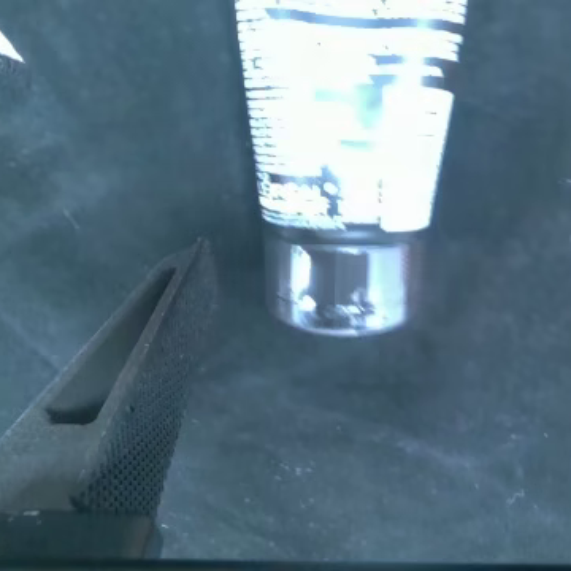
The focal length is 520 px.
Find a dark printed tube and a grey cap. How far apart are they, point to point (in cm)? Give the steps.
Dark printed tube: at (351, 61), depth ≈ 13.0 cm
Grey cap: at (340, 284), depth ≈ 14.2 cm
Offset in the image plane ≈ 5.6 cm
Depth offset = 14.2 - 13.0 = 1.2 cm
Distance = sqrt(offset in the image plane^2 + depth offset^2) = sqrt(5.6^2 + 1.2^2) = 5.7 cm
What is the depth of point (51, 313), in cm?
18.7
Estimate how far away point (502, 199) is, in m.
0.181
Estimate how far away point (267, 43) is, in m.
0.129
